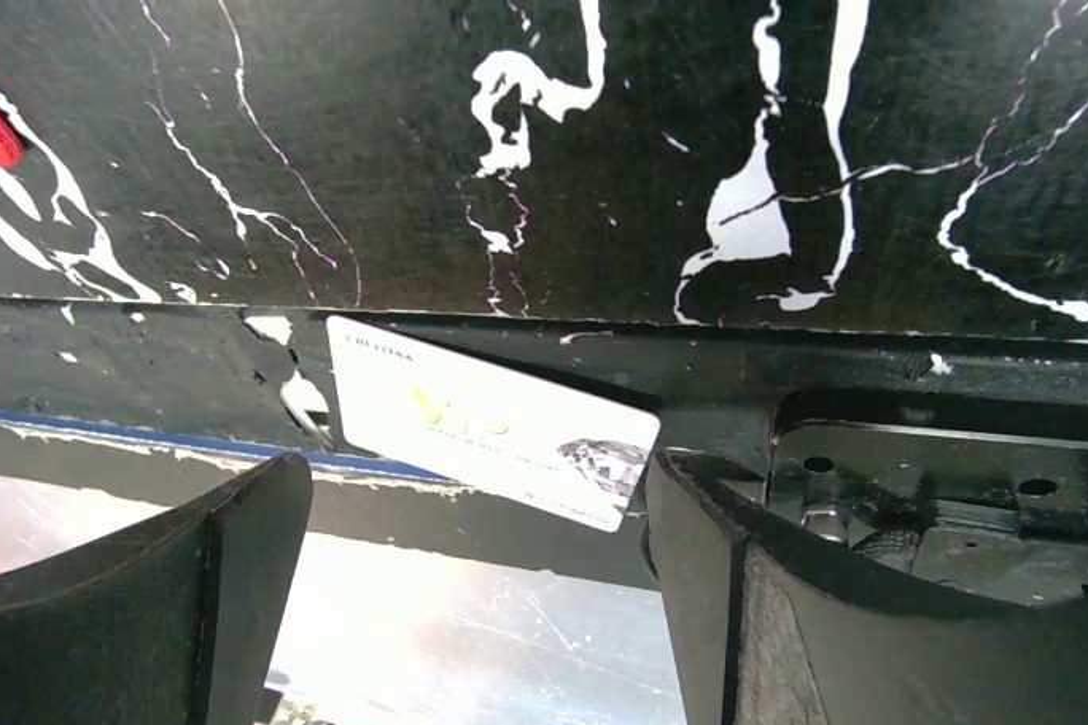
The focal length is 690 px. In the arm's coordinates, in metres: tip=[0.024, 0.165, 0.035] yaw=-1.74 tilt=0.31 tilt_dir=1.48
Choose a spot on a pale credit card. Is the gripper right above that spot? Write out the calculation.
Pale credit card: pixel (501, 430)
Spot straight below the gripper: (508, 380)
Error right in the image ≈ -0.002 m
Error up in the image ≈ -0.020 m
Image right, in the arm's axes = (cos(yaw), sin(yaw)) = (cos(-1.74), sin(-1.74)) = (-0.168, -0.986)
Image up, in the arm's axes = (-sin(yaw), cos(yaw)) = (0.986, -0.168)
Move = error right × image right + error up × image up = -0.002 × (-0.168, -0.986) + (-0.020) × (0.986, -0.168) = (-0.019, 0.005) m
Goal = tip + move = (0.024, 0.165) + (-0.019, 0.005) = (0.005, 0.170) m
Distance to move = √((-0.019)² + 0.005²) = 0.01965 m
Lined up (within 0.02 m)? 0.01965 < 0.02, so yes
